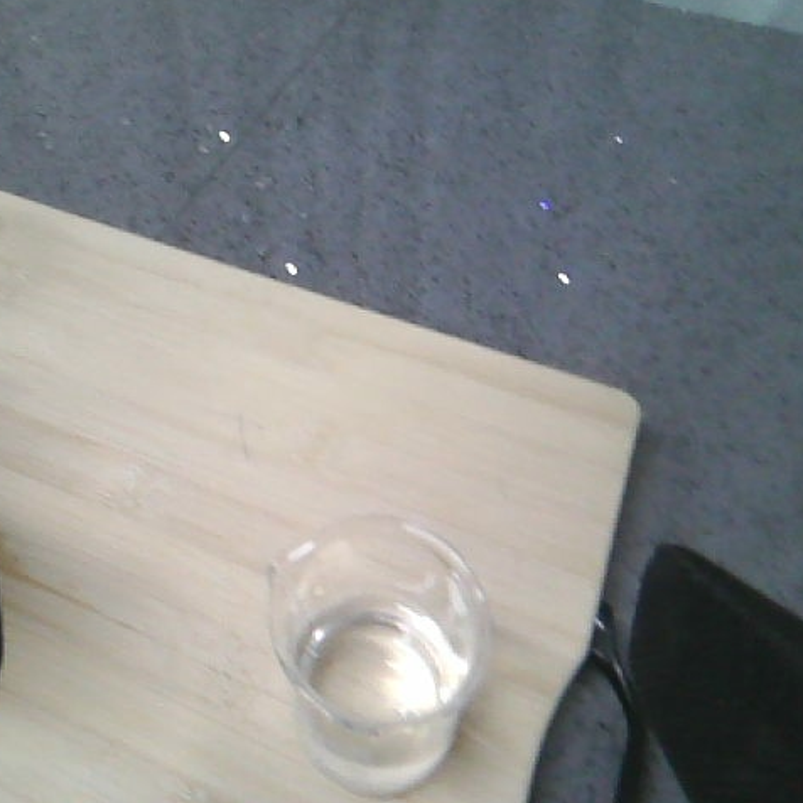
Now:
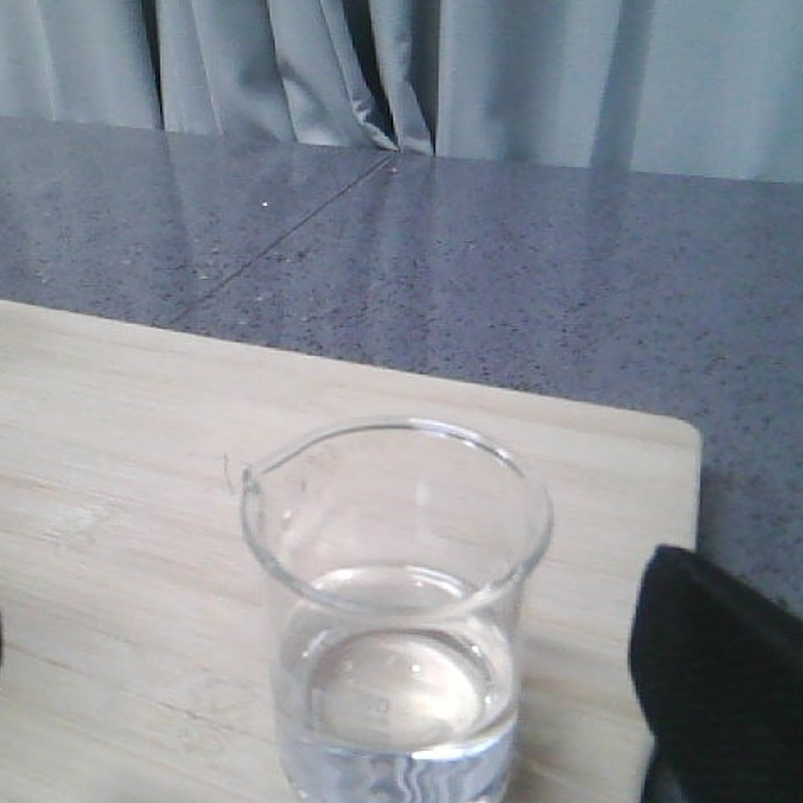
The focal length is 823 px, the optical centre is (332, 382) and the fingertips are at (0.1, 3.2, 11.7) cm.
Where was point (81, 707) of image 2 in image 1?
[147, 665]
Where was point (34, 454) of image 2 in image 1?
[76, 404]
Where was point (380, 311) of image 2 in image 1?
[376, 209]
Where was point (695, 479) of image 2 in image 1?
[627, 463]
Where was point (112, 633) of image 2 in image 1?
[162, 598]
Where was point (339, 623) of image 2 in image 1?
[335, 615]
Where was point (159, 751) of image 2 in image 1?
[206, 706]
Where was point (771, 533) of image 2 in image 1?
[682, 498]
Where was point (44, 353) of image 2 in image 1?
[67, 275]
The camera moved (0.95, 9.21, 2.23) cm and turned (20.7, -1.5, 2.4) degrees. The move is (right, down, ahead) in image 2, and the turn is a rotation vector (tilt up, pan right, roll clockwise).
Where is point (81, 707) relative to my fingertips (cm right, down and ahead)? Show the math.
Same point in image 1: (147, 665)
Lens distortion: small
Corrected for the turn = (147, 665) rotated by (-20.7, 1.5, -2.4) degrees = (152, 1071)
Parallax in y = 1071 − 707 = 364 px
Pixels from centre = 1071 − 382 = 689 px
Depth = (focal length × move down − pixels from centre × move ahead) / parallax = (823 × 9.21 − 689 × 2.23) / 364 = (7579.83 − 1536.47) / 364 = 6043.36 / 364 = 16.6 cm
Right of the camera = (x − centre x) × depth / focal length = (81 − 332) × 16.6 / 823 = -5.1 cm
Down from the camera = (y − centre y) × depth / focal length = (707 − 382) × 16.6 / 823 = 6.6 cm
From the fingertips = (right, down, depth) − fingertips = (-5.1, 6.6, 16.6) − (0.1, 3.2, 11.7) = (-5.2, 3.4, 4.9) cm
Is that point where the fingertips would close? no
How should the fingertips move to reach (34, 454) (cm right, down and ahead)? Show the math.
Same point in image 1: (76, 404)
Lens distortion: small
Corrected for the turn = (76, 404) rotated by (-20.7, 1.5, -2.4) degrees = (88, 728)
Parallax in y = 728 − 454 = 274 px
Pixels from centre = 728 − 382 = 346 px
Depth = (focal length × move down − pixels from centre × move ahead) / parallax = (823 × 9.21 − 346 × 2.23) / 274 = (7579.83 − 771.58) / 274 = 6808.25 / 274 = 24.8 cm
Right of the camera = (x − centre x) × depth / focal length = (34 − 332) × 24.8 / 823 = -9.0 cm
Down from the camera = (y − centre y) × depth / focal length = (454 − 382) × 24.8 / 823 = 2.2 cm
From the fingertips = (right, down, depth) − fingertips = (-9.0, 2.2, 24.8) − (0.1, 3.2, 11.7) = (-9.1, -1.0, 13.1) cm
Is that point where the fingertips would close? no
